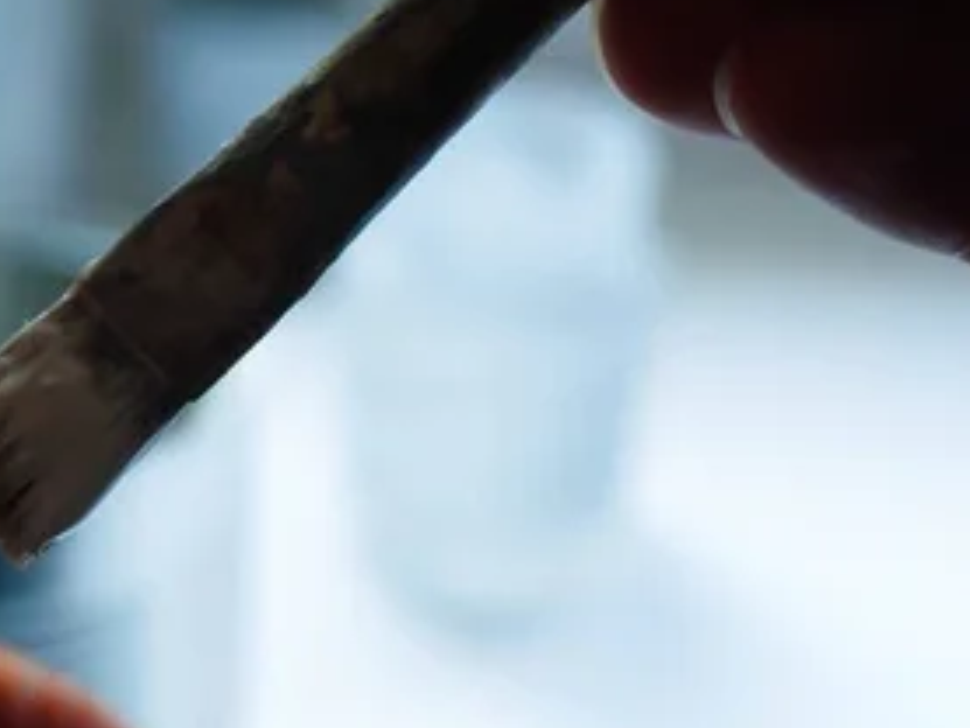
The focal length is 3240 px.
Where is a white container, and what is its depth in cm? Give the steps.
Position in the image: (502, 355)
Opposite edges: (453, 621), (558, 75)
Apparent span = sqrt((558 - 453)^2 + (621 - 75)^2) = 556 px
Physical span: about 9.2 cm
Distance = focal length * physical span / apparent span = 3240 * 9.2 / 556 = 53.6 cm
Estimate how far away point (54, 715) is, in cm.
42.4
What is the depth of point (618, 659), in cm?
53.3
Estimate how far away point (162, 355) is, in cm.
31.1
